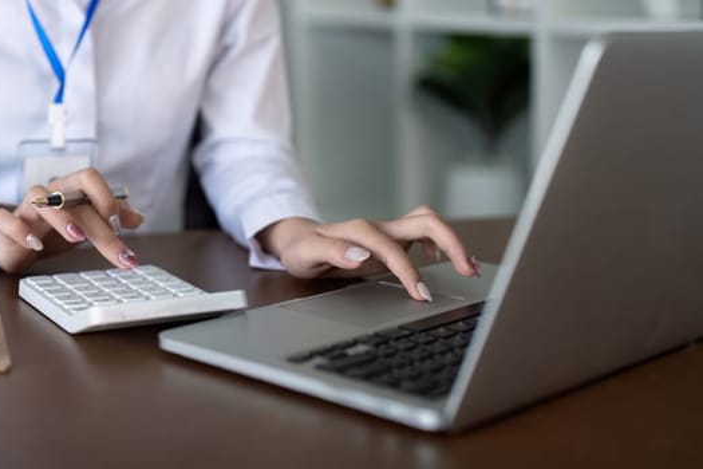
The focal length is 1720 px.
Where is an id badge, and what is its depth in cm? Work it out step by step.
Location: (54, 160)
Opposite edges: (23, 168), (97, 149)
Apparent span = √((97 − 23)² + (168 − 149)²) = 76 px
Real span ≈ 7.0 cm
Distance from the camera = focal length × real span ÷ apparent span = 1720 × 7.0 ÷ 76 = 158.4 cm
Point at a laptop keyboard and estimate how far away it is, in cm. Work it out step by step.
Location: (403, 354)
Opposite edges: (287, 359), (467, 343)
Apparent span = √((467 − 287)² + (359 − 343)²) = 181 px
Real span ≈ 11.3 cm
Distance from the camera = focal length × real span ÷ apparent span = 1720 × 11.3 ÷ 181 = 107.4 cm
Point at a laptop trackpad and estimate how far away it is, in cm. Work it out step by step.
Location: (372, 304)
Opposite edges: (281, 306), (465, 303)
Apparent span = √((465 − 281)² + (306 − 303)²) = 184 px
Real span ≈ 13.1 cm
Distance from the camera = focal length × real span ÷ apparent span = 1720 × 13.1 ÷ 184 = 122.5 cm
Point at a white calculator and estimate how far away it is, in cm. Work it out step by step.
Location: (122, 298)
Opposite edges: (20, 295), (245, 300)
Apparent span = √((245 − 20)² + (300 − 295)²) = 225 px
Real span ≈ 16.1 cm
Distance from the camera = focal length × real span ÷ apparent span = 1720 × 16.1 ÷ 225 = 123.1 cm
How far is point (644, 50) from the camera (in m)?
0.951
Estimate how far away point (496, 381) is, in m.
0.986
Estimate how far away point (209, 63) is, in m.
1.811
